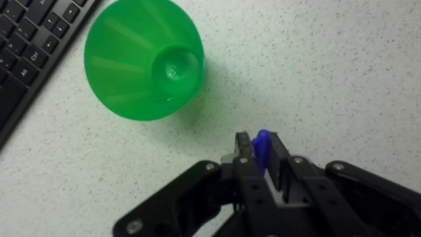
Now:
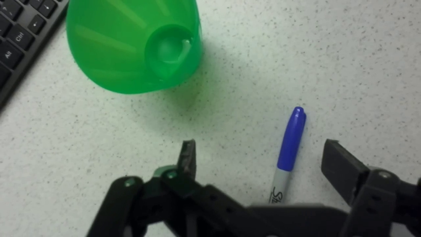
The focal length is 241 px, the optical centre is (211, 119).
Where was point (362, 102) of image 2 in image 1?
[354, 118]
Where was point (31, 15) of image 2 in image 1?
[45, 36]
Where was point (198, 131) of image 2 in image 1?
[202, 143]
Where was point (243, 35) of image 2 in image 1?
[243, 55]
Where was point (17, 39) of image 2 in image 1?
[32, 58]
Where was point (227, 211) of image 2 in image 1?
on the gripper
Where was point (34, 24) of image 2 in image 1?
[48, 44]
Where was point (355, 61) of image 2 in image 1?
[348, 80]
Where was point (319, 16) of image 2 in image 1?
[315, 38]
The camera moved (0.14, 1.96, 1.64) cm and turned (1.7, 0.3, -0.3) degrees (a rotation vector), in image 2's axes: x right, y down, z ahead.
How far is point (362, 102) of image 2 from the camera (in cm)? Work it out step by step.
Same point in image 1: (354, 118)
Lens distortion: small
Without the rotation = (354, 118) rotated by (-1.7, -0.3, 0.3) degrees = (352, 126)
Shift in y = 126 − 102 = 24 px
Pixels from centre = 126 − 119 = 7 px
Depth = (focal length × move down − pixels from centre × move ahead) / shift = (241 × 1.96 − 7 × 1.64) / 24 = (472.36 − 11.48) / 24 = 460.88 / 24 = 19.2 cm
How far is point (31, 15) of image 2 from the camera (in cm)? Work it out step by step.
Same point in image 1: (45, 36)
Lens distortion: small
Without the rotation = (45, 36) rotated by (-1.7, -0.3, 0.3) degrees = (45, 43)
Shift in y = 43 − 15 = 28 px
Pixels from centre = 43 − 119 = -76 px
Depth = (focal length × move down − pixels from centre × move ahead) / shift = (241 × 1.96 − (-76) × 1.64) / 28 = (472.36 − (-124.64)) / 28 = 597 / 28 = 21.3 cm
